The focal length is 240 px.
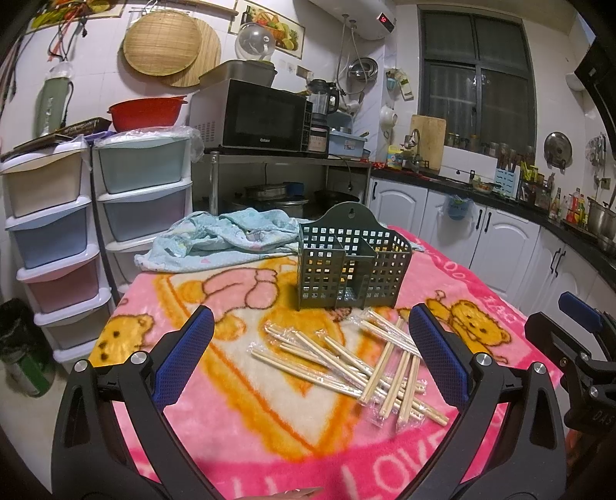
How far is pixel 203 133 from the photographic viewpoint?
795 mm

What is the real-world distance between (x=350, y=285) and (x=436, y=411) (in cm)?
24.7

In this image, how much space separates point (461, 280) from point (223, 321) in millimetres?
526

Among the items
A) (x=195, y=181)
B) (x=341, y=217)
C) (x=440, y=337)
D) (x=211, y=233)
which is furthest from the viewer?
(x=195, y=181)

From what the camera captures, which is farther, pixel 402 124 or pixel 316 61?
pixel 402 124

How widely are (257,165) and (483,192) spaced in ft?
5.166

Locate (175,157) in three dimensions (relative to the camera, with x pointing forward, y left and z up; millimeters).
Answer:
(649, 427, 284)

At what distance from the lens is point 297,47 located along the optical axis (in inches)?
46.38

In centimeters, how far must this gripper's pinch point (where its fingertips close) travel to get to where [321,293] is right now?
24.2

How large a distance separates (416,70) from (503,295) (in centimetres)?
201.6

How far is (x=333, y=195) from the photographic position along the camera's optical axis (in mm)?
1634

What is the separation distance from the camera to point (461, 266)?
1.804 feet

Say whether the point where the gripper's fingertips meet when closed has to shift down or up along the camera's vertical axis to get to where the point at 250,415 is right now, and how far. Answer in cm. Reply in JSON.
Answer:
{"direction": "down", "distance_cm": 13.9}

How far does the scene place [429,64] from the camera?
157.1cm

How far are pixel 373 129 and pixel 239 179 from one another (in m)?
1.212

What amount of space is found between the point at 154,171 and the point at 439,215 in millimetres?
1533

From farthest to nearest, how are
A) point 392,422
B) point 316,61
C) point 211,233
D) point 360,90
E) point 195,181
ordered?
point 360,90
point 316,61
point 195,181
point 211,233
point 392,422

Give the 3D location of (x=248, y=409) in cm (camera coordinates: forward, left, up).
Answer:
(19.7, 6.1, -17.0)

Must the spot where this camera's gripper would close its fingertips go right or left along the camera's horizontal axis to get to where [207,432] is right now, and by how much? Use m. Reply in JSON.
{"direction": "left", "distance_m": 0.097}

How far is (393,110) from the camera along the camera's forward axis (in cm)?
182.8

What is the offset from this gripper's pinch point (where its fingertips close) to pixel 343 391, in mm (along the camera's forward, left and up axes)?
(99, -41, -130)

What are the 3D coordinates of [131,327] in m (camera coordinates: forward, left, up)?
(0.266, 0.261, -0.122)

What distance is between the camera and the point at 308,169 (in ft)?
5.440

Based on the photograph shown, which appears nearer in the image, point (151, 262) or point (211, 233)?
point (151, 262)

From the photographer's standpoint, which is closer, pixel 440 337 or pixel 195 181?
pixel 440 337

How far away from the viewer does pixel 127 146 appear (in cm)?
48.1

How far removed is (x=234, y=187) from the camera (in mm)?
1220
